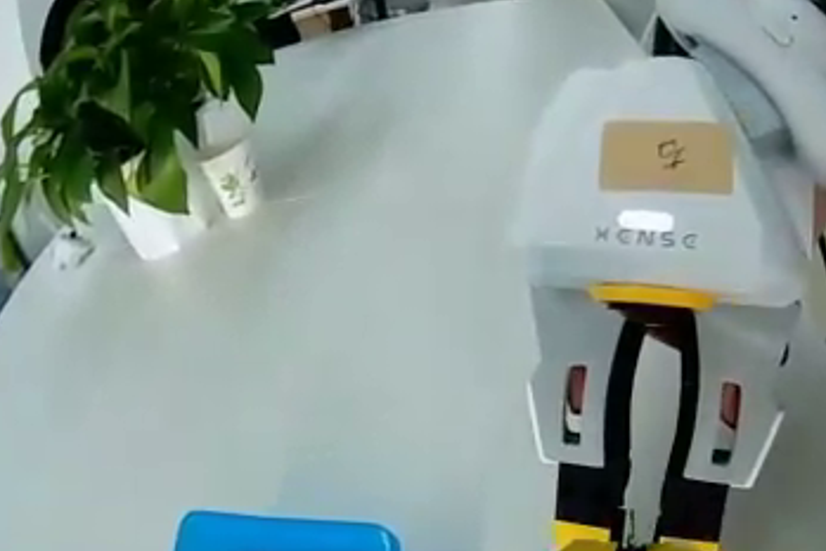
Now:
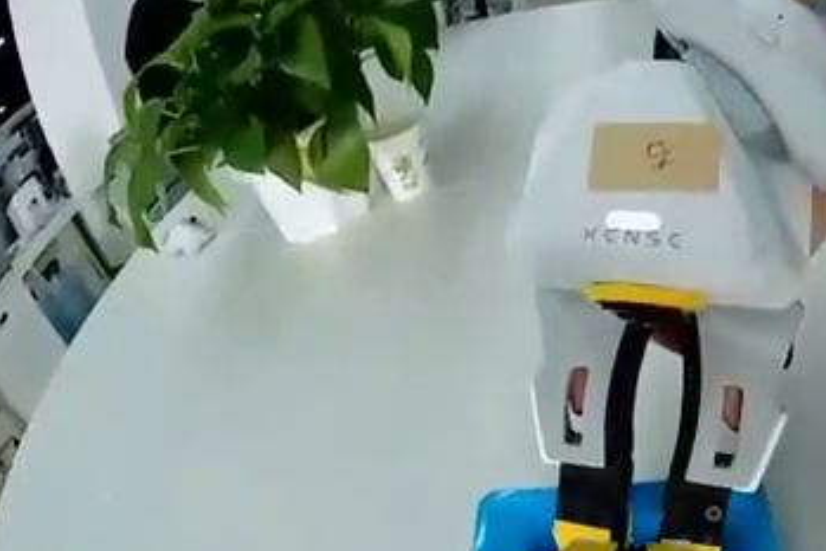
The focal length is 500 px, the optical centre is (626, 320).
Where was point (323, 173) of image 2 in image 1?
[150, 196]
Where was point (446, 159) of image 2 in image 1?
[284, 174]
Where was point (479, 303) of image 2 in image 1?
[260, 325]
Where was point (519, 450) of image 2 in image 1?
[256, 474]
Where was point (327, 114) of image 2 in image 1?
[150, 139]
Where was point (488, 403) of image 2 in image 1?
[243, 425]
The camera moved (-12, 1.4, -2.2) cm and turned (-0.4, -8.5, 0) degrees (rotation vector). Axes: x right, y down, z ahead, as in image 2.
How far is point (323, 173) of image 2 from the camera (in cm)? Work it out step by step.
Match in image 1: (150, 196)
Lens distortion: too large to triangulate
Estimated depth ≈ 36.4 cm
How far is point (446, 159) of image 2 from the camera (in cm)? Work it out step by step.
Match in image 1: (284, 174)
Lens distortion: too large to triangulate
Estimated depth ≈ 56.0 cm
